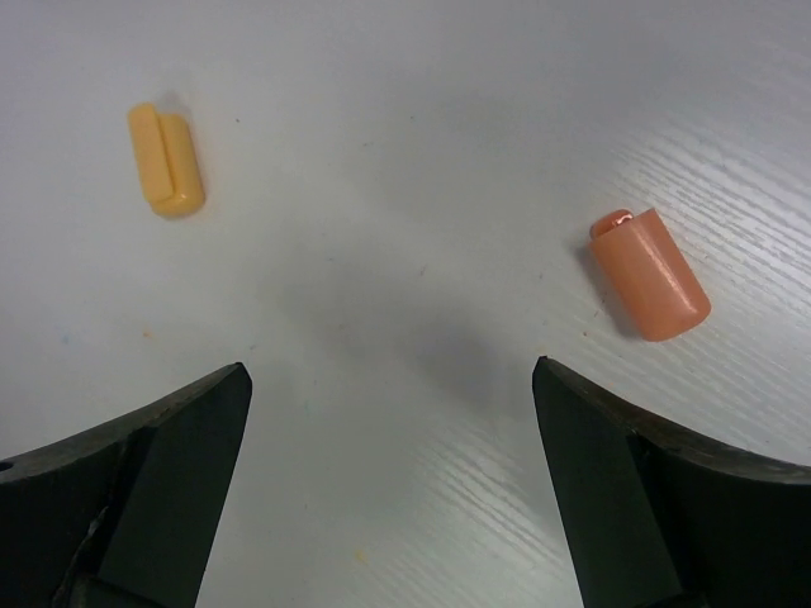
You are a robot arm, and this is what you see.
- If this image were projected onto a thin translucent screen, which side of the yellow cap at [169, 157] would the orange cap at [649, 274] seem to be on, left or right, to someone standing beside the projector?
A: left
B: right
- B
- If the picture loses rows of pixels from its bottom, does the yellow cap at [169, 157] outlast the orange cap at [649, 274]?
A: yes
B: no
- A
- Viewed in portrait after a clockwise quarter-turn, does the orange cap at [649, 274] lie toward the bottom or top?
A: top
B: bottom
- B
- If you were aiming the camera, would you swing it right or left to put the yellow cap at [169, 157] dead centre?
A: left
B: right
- A
